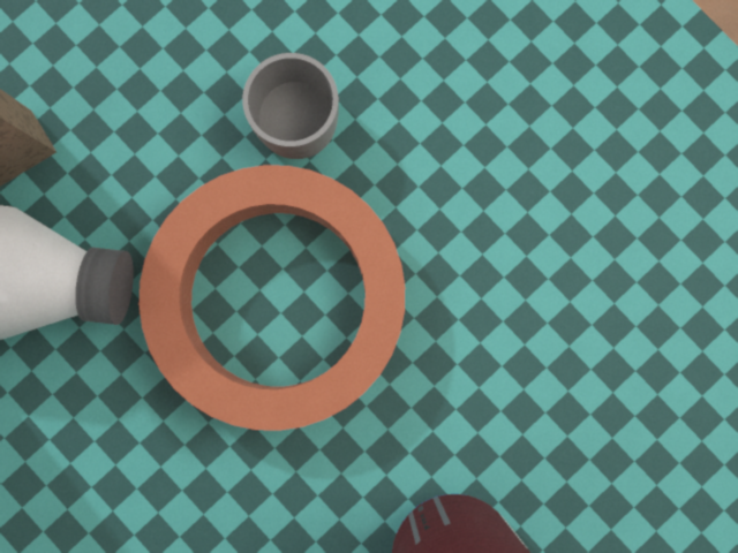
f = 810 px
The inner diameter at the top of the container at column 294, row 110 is 3.5 cm.
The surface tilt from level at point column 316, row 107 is 0°.
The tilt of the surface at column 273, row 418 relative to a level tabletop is 0°.
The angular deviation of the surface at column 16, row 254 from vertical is 58°.
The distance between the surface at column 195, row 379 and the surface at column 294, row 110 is 12.4 cm.
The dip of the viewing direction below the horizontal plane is 85°.
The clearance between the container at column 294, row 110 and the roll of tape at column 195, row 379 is 0.7 cm.
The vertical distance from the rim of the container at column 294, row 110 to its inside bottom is 2.7 cm.
